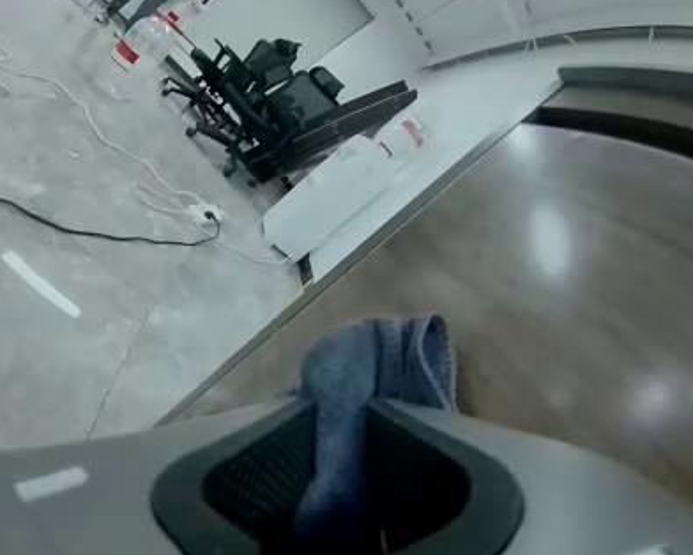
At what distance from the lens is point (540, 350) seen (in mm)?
87

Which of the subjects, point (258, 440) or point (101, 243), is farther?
point (101, 243)

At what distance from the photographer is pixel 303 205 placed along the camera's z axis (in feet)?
4.681

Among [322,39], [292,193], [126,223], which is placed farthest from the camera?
[322,39]

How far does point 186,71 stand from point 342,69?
198.7cm

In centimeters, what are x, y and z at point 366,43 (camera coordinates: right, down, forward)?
(27.2, -303.9, 273.0)

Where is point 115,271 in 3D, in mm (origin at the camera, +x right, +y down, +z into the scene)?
(-541, -10, 503)

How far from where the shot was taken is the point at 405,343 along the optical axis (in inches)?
4.32

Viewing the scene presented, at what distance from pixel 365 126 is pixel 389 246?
2.421 meters

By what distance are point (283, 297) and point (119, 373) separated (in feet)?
2.719

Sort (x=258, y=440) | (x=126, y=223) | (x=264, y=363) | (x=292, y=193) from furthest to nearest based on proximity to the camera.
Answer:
(x=292, y=193), (x=126, y=223), (x=264, y=363), (x=258, y=440)

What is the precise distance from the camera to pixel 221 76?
166.3cm

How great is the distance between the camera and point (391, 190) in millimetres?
1492

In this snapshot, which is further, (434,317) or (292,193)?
(292,193)

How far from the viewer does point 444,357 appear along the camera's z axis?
108 mm

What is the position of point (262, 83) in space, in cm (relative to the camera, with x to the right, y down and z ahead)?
(-81.9, -188.4, 215.0)

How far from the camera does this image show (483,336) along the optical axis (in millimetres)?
107

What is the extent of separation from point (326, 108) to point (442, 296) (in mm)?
2309

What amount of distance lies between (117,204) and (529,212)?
36.92 inches

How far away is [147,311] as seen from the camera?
20.74 inches

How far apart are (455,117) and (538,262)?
1.945 m

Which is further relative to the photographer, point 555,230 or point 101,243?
point 101,243

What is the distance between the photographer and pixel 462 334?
11.4 centimetres
